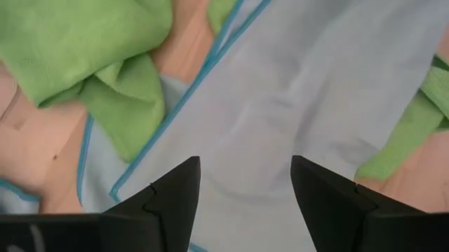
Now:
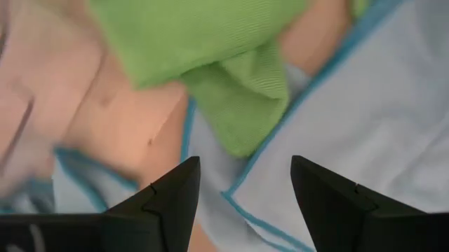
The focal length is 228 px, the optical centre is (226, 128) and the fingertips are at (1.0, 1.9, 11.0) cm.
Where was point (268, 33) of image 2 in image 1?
[133, 46]
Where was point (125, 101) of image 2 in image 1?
[35, 123]
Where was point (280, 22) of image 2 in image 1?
[142, 38]
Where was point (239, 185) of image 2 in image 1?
[121, 185]
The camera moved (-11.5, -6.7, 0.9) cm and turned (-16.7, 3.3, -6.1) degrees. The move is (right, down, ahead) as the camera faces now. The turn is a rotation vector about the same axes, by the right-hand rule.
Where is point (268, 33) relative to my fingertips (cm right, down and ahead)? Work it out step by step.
Match in image 1: (133, 46)
Lens distortion: small
With the camera's turn undone = (133, 46) rotated by (16.7, -3.3, 6.1) degrees = (114, -58)
Shift in x = 114 - 268 = -154 px
Pixels from centre = 114 - 226 = -112 px
Depth = (focal length * move right - pixels from centre * move ahead) / shift = (228 * (-11.5) - (-112) * 0.9) / (-154) = (-2622 - (-100.8)) / (-154) = -2521.2 / (-154) = 16.4 cm
Right of the camera = (x - centre x) * depth / focal length = (268 - 226) * 16.4 / 228 = 3.0 cm
Down from the camera = (y - centre y) * depth / focal length = (33 - 128) * 16.4 / 228 = -6.8 cm
Offset = (right, down, depth) - fingertips = (3.0, -6.8, 16.4) - (1.0, 1.9, 11.0) = (2.0, -8.7, 5.4) cm
Would the fingertips close on that exact spot? no
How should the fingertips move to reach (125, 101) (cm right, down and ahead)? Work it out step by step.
Match in image 1: (35, 123)
Lens distortion: small
With the camera's turn undone = (35, 123) rotated by (16.7, -3.3, 6.1) degrees = (3, 28)
Shift in x = 3 - 125 = -122 px
Pixels from centre = 3 - 226 = -223 px
Depth = (focal length * move right - pixels from centre * move ahead) / shift = (228 * (-11.5) - (-223) * 0.9) / (-122) = (-2622 - (-200.7)) / (-122) = -2421.3 / (-122) = 19.8 cm
Right of the camera = (x - centre x) * depth / focal length = (125 - 226) * 19.8 / 228 = -8.8 cm
Down from the camera = (y - centre y) * depth / focal length = (101 - 128) * 19.8 / 228 = -2.3 cm
Offset = (right, down, depth) - fingertips = (-8.8, -2.3, 19.8) - (1.0, 1.9, 11.0) = (-9.8, -4.2, 8.8) cm
Would the fingertips close on that exact spot? no
